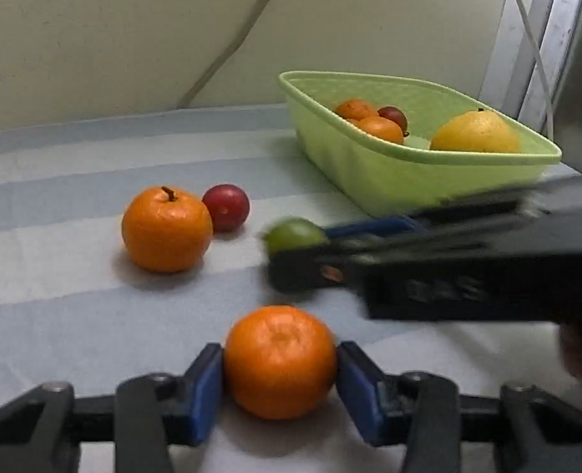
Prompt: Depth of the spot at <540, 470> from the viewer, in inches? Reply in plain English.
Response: Measured from the camera, the spot at <540, 470> is 2.3in away.

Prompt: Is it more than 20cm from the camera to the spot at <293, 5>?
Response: Yes

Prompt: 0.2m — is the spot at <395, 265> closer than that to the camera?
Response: Yes

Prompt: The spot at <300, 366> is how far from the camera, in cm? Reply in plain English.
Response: From the lens, the spot at <300, 366> is about 13.6cm away.

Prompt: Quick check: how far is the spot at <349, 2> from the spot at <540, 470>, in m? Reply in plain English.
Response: A string stretched from the spot at <349, 2> to the spot at <540, 470> would measure 0.494m.

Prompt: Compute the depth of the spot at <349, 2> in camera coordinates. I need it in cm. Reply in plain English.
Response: From the lens, the spot at <349, 2> is about 46.0cm away.

